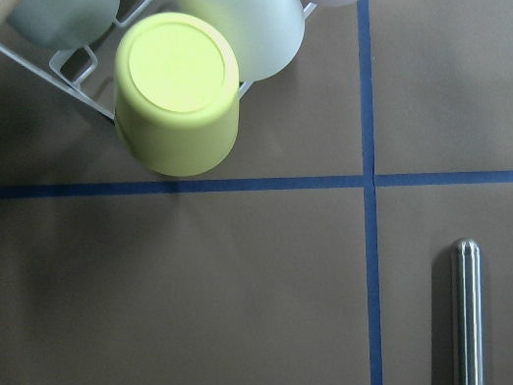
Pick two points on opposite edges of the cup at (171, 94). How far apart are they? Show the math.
Real size: about 5.6 cm
Endpoints: (116, 94), (237, 94)
Apparent size = 237 - 116 = 121 px
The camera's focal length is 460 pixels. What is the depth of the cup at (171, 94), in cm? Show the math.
Depth = focal length * real size / apparent size = 460 * 5.6 / 121 = 21.3 cm
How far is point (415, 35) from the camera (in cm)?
37.6
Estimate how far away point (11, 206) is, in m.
0.363
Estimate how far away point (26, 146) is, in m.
0.364
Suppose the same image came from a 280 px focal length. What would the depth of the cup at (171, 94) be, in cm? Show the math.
Depth = focal length * real size / apparent size = 280 * 5.6 / 121 = 13.0 cm
